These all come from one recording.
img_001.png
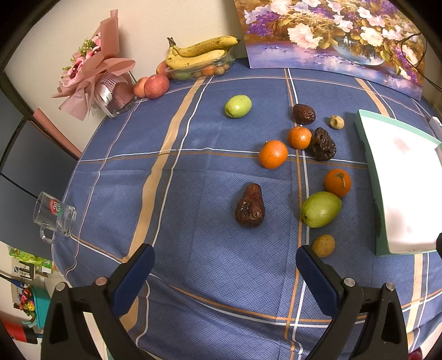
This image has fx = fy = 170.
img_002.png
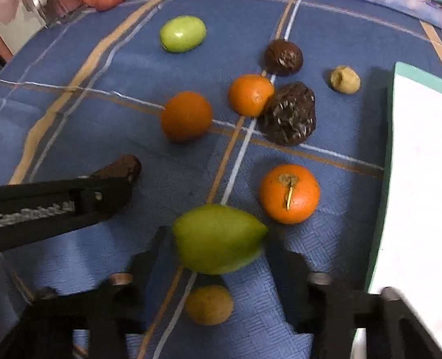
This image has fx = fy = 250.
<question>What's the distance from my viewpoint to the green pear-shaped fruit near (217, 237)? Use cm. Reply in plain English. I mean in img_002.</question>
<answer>12.1 centimeters, roughly.</answer>
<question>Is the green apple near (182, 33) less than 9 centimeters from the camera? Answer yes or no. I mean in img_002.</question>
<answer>No</answer>
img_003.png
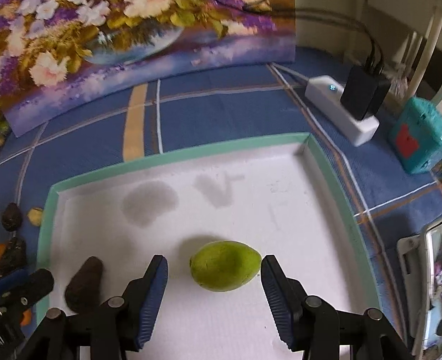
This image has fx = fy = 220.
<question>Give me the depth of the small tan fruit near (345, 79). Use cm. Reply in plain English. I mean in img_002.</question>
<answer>17.1 centimeters.</answer>
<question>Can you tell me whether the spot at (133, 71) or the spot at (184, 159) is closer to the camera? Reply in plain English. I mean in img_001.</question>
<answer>The spot at (184, 159), I think.</answer>
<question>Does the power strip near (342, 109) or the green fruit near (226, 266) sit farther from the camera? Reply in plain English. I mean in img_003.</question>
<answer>That's the power strip.</answer>
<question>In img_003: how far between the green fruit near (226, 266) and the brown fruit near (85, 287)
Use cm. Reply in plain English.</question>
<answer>Approximately 12.0 centimeters.</answer>
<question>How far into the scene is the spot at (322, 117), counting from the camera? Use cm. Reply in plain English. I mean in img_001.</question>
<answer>About 23.5 centimeters.</answer>
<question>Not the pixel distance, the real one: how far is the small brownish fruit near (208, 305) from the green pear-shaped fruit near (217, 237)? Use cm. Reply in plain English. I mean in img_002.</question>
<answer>About 4.0 centimeters.</answer>
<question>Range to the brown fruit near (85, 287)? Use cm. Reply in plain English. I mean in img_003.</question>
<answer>It's 13.9 centimeters away.</answer>
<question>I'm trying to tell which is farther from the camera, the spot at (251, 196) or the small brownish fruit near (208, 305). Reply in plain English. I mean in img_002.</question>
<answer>The spot at (251, 196), it's more distant.</answer>
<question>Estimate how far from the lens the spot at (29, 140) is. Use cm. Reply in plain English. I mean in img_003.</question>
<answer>Approximately 29.0 centimeters.</answer>
